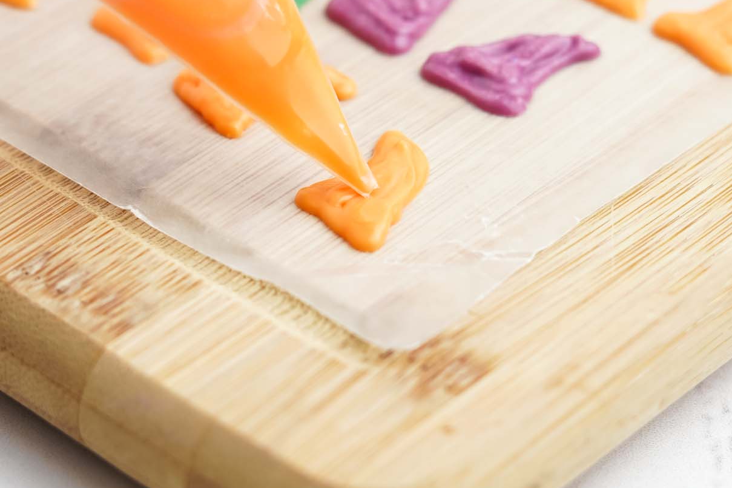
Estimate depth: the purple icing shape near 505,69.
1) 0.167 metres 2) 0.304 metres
2)
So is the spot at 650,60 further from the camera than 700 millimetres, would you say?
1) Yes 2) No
2)
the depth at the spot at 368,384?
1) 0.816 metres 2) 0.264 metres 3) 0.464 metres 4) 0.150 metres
2)
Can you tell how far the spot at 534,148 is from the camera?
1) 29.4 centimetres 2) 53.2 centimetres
1)
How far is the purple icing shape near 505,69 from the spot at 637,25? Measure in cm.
2.1 centimetres
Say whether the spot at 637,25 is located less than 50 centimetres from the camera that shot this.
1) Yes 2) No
1)
